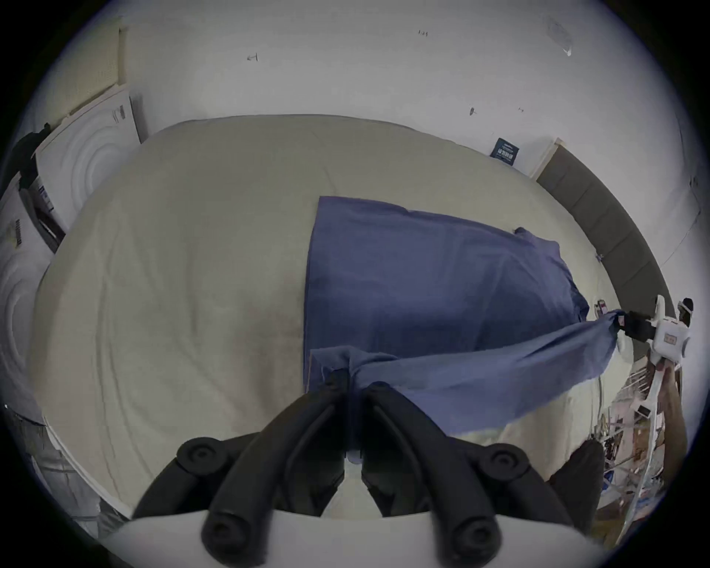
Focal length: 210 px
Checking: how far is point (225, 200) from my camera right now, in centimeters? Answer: 28.1 cm
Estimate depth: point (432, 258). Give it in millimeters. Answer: 279 mm
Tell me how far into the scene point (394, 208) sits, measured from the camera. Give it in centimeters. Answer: 32.5 cm
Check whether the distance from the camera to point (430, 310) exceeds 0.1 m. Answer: yes
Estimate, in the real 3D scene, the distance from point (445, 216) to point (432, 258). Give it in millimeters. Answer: 119 mm
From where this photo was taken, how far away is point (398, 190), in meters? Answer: 0.369 m
